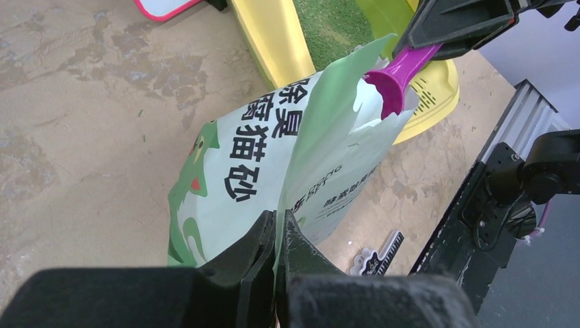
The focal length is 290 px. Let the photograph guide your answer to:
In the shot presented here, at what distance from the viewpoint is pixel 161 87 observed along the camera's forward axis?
39.1cm

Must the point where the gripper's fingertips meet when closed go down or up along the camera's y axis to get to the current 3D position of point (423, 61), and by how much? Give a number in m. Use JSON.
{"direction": "up", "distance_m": 0.112}

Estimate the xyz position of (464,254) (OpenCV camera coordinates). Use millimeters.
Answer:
(264, 137, 454)

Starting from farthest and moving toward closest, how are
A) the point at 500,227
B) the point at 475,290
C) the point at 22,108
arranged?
the point at 500,227 → the point at 475,290 → the point at 22,108

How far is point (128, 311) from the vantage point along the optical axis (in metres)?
0.03

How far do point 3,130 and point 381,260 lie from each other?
479mm

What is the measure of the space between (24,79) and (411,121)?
47.3 cm

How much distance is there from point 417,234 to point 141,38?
489 millimetres

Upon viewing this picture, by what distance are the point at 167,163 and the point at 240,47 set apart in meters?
0.21

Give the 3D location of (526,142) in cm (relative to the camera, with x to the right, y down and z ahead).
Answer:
(46.5, -4.9, 58.1)

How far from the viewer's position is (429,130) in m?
0.52

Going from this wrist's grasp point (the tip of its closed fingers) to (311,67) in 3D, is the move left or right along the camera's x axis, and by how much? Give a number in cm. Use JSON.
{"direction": "right", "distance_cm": 2.7}

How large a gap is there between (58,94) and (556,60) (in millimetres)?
846

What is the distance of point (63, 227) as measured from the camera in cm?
31.3

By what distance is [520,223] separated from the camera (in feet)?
1.65

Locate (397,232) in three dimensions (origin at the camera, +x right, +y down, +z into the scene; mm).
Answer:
(150, 95, 425)

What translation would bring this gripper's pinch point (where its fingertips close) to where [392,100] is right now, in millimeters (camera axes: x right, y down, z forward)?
(89, -80, 94)

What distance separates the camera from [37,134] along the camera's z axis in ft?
1.08

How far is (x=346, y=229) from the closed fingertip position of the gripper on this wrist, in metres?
0.28

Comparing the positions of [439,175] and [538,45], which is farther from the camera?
[538,45]

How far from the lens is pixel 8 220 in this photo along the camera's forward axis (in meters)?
0.30

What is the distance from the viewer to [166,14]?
39.2cm

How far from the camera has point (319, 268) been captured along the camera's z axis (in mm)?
77

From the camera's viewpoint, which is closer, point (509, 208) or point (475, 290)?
point (475, 290)

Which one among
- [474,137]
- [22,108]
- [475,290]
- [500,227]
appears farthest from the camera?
[474,137]

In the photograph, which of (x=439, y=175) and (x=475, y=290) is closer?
(x=475, y=290)

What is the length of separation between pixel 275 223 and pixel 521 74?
0.75m
